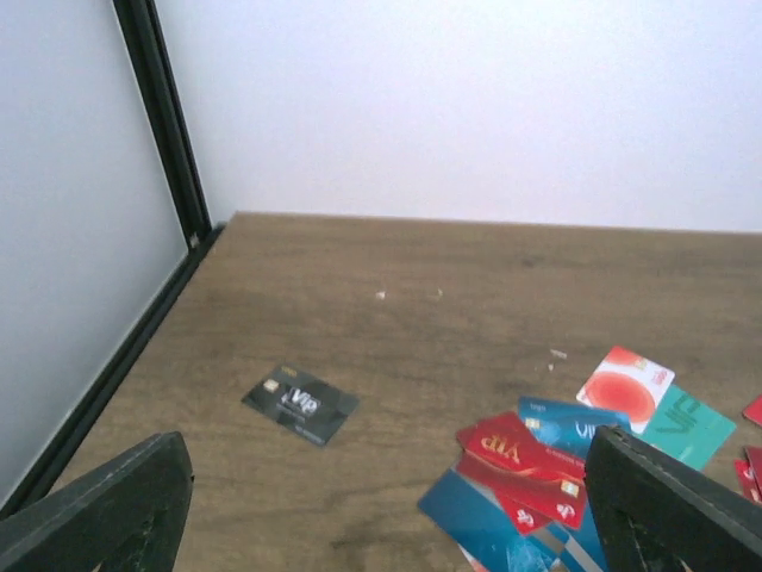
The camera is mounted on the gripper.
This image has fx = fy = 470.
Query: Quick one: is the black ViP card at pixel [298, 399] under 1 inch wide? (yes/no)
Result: No
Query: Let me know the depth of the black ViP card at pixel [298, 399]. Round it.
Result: Around 38 centimeters
